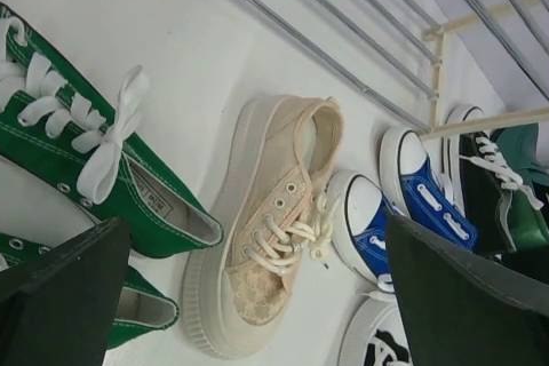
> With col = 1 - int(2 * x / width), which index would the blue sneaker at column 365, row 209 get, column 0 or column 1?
column 0
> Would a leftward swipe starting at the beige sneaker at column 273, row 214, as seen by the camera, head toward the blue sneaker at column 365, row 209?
no
